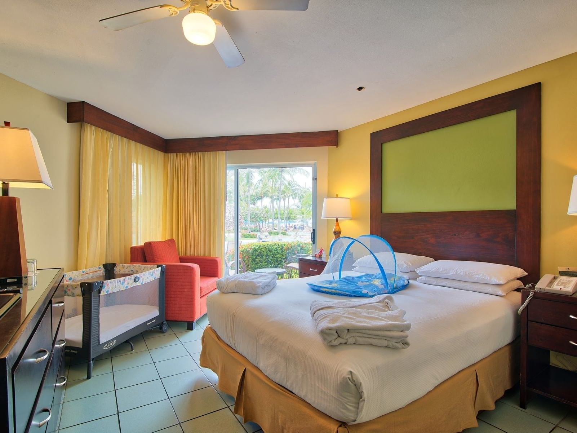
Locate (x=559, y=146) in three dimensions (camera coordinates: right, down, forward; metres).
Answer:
(2.07, -0.53, 2.32)

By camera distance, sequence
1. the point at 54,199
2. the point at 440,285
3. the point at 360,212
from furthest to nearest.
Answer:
the point at 360,212 > the point at 54,199 > the point at 440,285

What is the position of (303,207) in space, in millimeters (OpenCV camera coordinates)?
(217, -137, 4453)

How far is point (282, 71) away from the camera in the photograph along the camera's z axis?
2.50 m

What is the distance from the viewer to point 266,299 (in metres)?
1.99

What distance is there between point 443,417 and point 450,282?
46.9 inches

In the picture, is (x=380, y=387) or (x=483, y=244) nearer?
(x=380, y=387)

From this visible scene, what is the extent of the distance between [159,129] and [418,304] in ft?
12.6

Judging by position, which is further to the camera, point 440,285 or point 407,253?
point 407,253

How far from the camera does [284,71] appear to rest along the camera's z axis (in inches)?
98.5

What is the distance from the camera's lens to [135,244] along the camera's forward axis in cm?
404

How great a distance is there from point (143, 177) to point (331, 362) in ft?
12.7

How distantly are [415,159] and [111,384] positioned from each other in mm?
3436

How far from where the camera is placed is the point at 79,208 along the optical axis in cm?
325

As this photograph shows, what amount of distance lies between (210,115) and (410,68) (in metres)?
2.22

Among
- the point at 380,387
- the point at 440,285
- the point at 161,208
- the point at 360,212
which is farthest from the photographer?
the point at 161,208

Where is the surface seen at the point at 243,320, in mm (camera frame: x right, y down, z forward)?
(-266, 619, 1811)

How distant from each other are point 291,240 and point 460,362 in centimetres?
309

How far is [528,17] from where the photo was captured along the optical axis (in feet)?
6.07

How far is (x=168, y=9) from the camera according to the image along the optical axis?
1528 mm

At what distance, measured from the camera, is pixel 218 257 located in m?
4.33

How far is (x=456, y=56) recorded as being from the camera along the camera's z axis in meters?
2.28

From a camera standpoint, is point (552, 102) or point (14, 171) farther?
point (552, 102)
